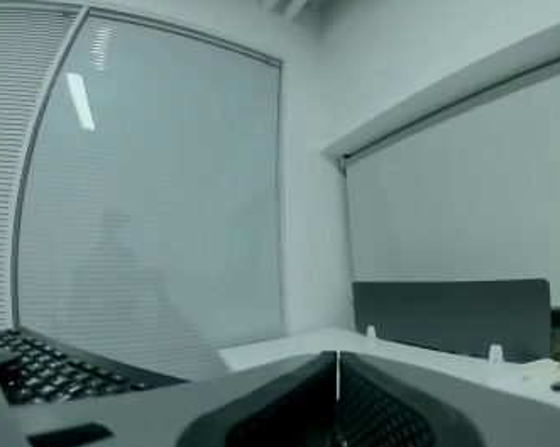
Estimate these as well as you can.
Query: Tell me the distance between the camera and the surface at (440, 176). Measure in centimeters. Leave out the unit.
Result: 95.3
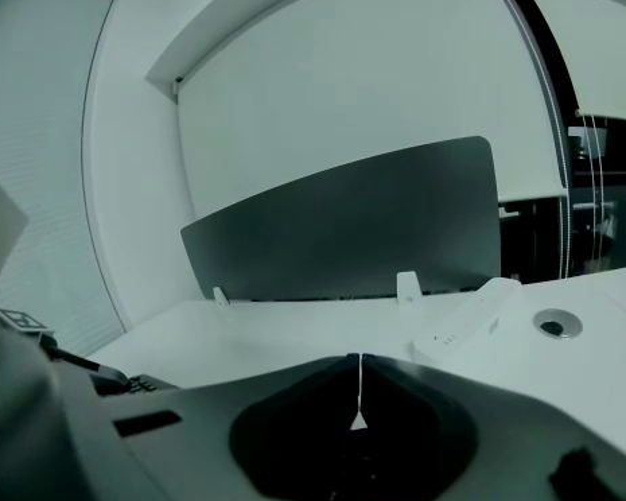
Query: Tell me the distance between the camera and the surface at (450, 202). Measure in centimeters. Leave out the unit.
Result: 25.3
